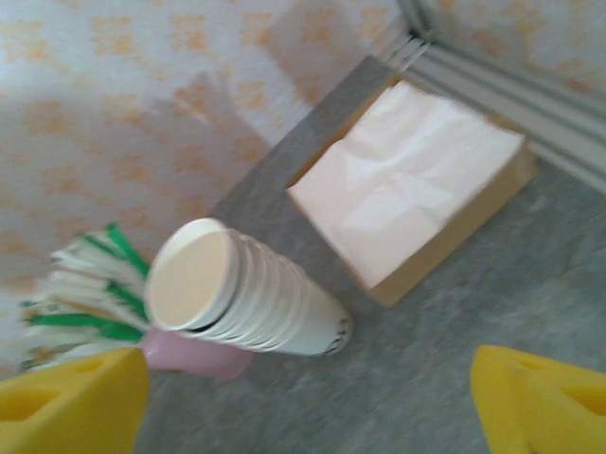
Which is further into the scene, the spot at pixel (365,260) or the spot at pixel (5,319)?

The spot at pixel (5,319).

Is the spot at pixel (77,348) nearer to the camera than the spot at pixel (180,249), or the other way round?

The spot at pixel (180,249).

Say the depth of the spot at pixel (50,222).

57.4 centimetres.

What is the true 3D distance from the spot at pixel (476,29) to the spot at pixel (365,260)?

38.2 centimetres.

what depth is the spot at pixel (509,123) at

35.7 centimetres.

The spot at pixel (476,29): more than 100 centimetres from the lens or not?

No.

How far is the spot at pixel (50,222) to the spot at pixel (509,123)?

64.4 centimetres.

